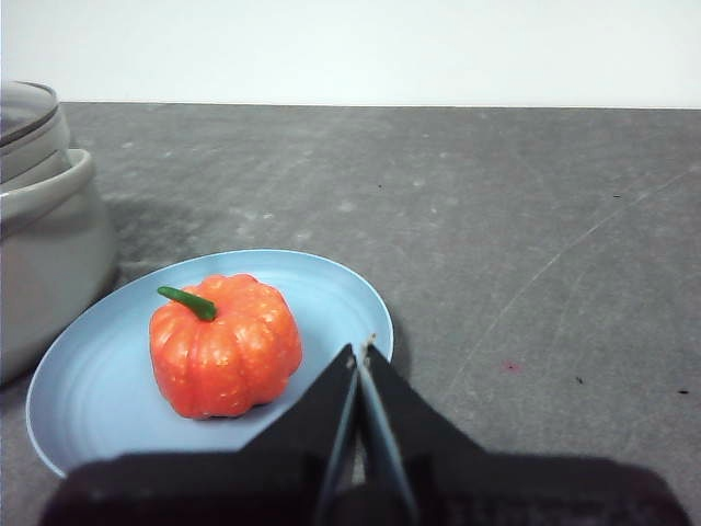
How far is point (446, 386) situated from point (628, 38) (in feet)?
1.899

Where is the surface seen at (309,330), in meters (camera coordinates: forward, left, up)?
(0.325, 0.033, -0.045)

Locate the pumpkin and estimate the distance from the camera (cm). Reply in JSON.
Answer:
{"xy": [225, 346], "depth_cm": 24.0}

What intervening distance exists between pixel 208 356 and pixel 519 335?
188mm

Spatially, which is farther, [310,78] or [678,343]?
[310,78]

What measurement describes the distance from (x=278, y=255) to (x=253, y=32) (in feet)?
1.718

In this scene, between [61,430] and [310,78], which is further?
[310,78]

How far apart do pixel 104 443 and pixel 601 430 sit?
0.255 m

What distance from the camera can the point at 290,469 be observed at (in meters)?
0.055

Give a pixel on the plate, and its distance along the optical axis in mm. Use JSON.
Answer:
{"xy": [329, 301], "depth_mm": 343}

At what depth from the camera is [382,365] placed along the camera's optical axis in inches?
4.43

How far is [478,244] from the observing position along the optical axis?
405mm

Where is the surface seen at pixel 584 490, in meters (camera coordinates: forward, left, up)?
(0.054, -0.024, -0.025)

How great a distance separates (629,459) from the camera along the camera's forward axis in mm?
236

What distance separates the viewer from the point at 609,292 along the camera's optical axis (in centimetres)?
34.2

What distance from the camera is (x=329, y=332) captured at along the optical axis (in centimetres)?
32.2

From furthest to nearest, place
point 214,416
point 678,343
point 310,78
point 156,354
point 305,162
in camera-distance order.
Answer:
1. point 310,78
2. point 305,162
3. point 678,343
4. point 214,416
5. point 156,354

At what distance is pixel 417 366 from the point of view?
29.5cm

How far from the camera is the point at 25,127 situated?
27.2cm
